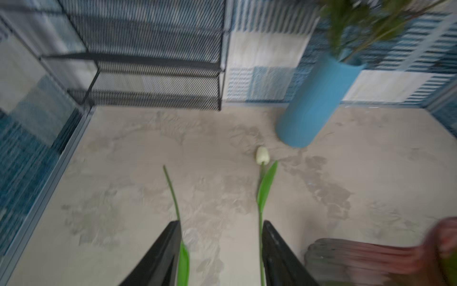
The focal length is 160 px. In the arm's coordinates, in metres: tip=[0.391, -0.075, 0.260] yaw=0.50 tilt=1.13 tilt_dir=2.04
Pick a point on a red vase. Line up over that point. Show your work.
Red vase: pixel (366, 257)
Spot straight below the gripper: (207, 258)
Gap right in the picture ≈ 0.189 m
Gap up in the picture ≈ -0.006 m
Picture right, in the arm's axes = (cos(yaw), sin(yaw)) = (cos(0.50), sin(0.50)) = (0.878, 0.479)
Picture up, in the arm's axes = (-sin(yaw), cos(yaw)) = (-0.479, 0.878)
Move = gap right × picture right + gap up × picture up = 0.189 × (0.878, 0.479) + (-0.006) × (-0.479, 0.878) = (0.169, 0.085) m
New position = tip + move = (0.391, -0.075) + (0.169, 0.085) = (0.560, 0.010) m
Length of the move = √(0.169² + 0.085²) = 0.189 m
Lined up to begin with (within 0.02 m)? 0.189 ≥ 0.02, so no
